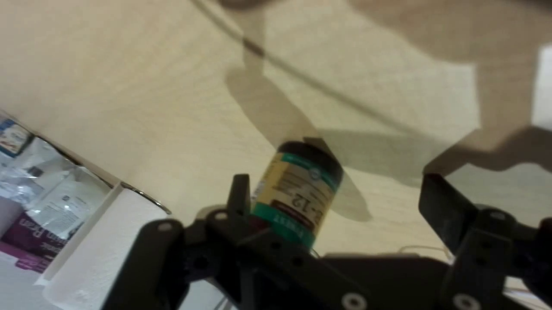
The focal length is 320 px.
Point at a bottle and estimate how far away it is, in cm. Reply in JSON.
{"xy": [297, 193], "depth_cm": 17.1}
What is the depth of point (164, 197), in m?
0.67
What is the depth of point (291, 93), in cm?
16.6
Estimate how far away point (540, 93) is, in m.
0.10
